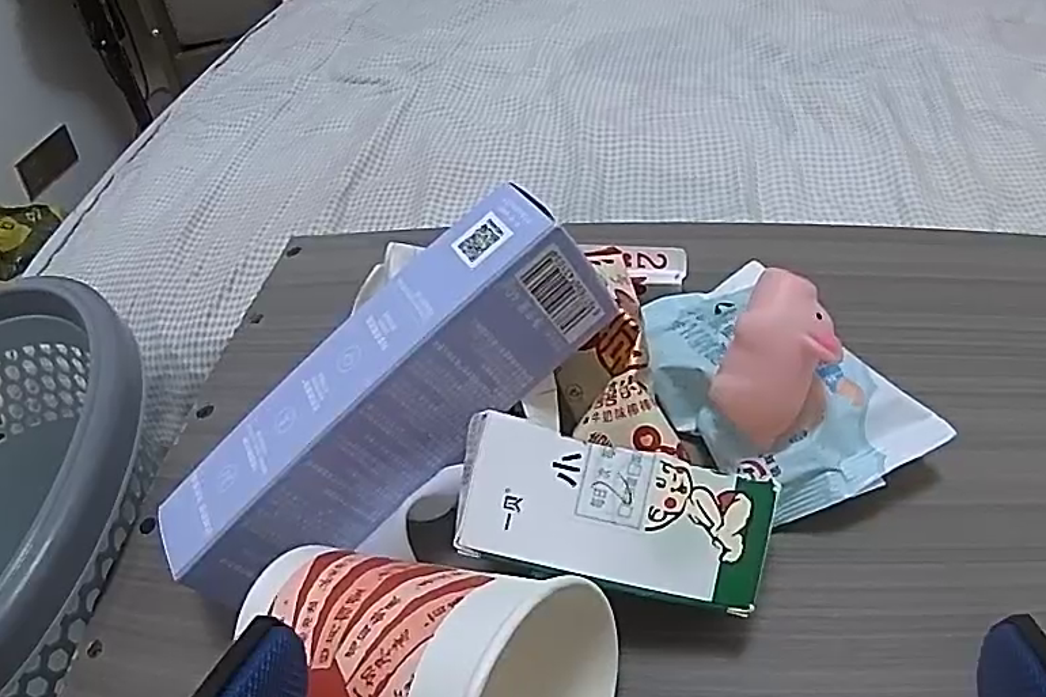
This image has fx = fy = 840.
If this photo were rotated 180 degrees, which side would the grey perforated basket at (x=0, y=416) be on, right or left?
Right.
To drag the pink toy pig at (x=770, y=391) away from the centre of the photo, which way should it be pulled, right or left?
Right.
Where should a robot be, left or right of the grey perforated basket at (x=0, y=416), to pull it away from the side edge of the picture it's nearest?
Right.
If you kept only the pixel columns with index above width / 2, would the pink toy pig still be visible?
Yes.
